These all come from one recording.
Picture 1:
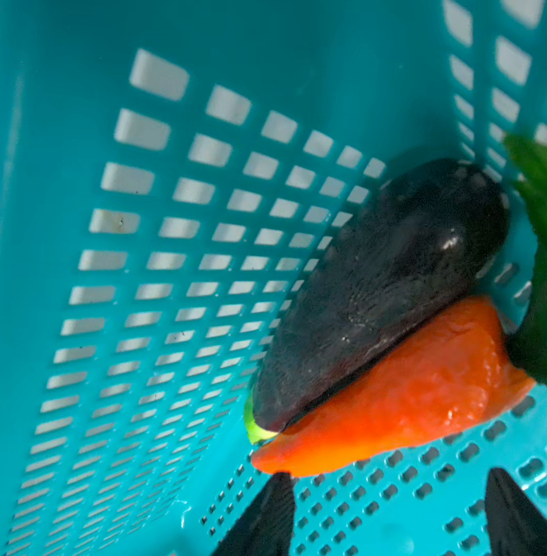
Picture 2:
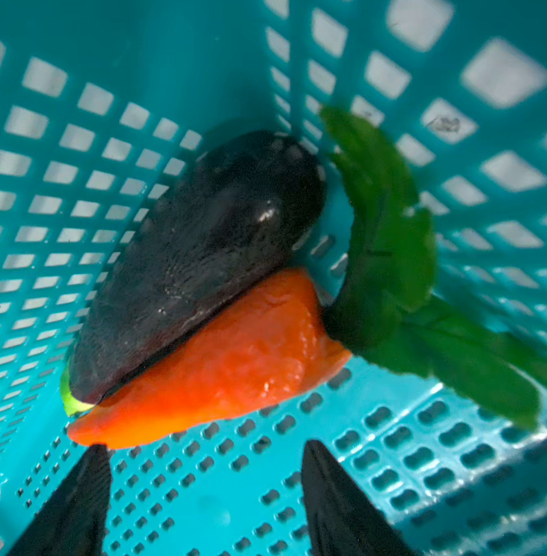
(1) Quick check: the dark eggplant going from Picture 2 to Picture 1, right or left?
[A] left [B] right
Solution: B
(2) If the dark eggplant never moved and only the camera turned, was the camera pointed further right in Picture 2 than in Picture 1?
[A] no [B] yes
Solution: B
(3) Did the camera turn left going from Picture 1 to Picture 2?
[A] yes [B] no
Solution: B
